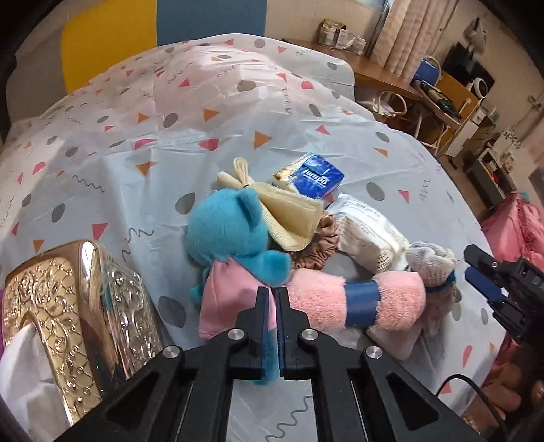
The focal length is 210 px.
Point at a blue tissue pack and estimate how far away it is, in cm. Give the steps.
Position in the image: (310, 175)
Edges: (290, 163), (327, 194)
Span in the image = sqrt((327 - 290)^2 + (194 - 163)^2) = 48 px
Actual span: about 5.3 cm
Depth = focal length * actual span / span in the image = 210 * 5.3 / 48 = 23.2 cm
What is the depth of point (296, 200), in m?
0.17
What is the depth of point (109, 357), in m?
0.06
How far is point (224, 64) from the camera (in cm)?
28.1
